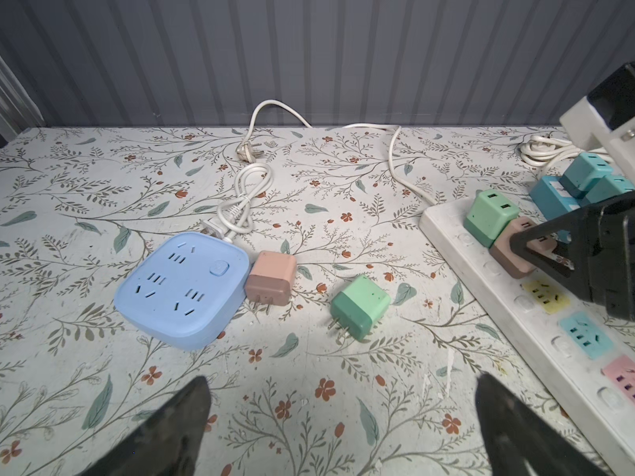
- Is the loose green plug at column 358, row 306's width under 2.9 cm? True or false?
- False
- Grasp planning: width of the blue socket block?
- About 10.2 cm
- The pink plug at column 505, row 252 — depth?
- About 27.3 cm
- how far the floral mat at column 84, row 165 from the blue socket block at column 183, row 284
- About 30.9 cm
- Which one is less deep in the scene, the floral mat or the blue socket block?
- The blue socket block
